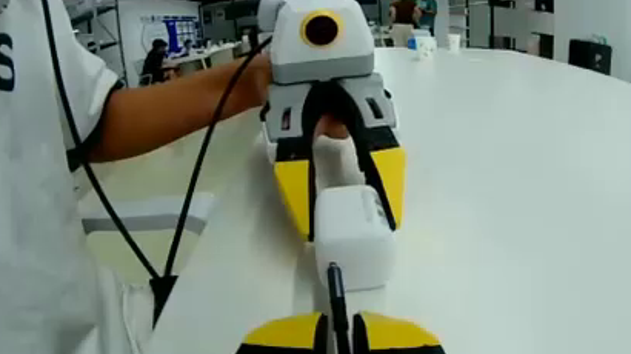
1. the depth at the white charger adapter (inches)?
The depth is 6 inches.
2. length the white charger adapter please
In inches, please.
Roughly 2 inches.
